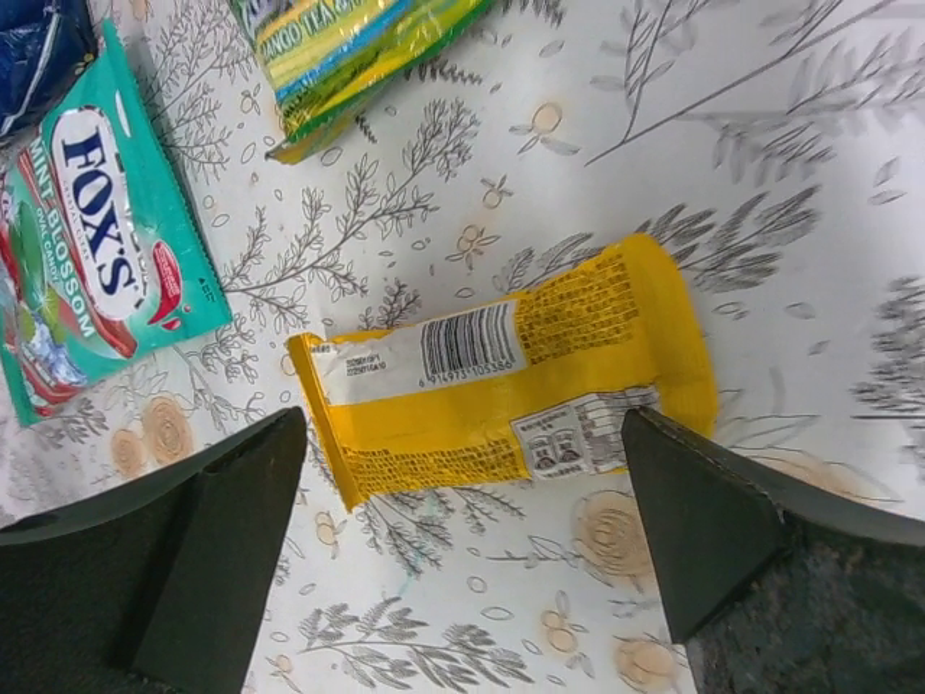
the bar lateral side - Right
axial distance tip to the bar - 1.3 centimetres
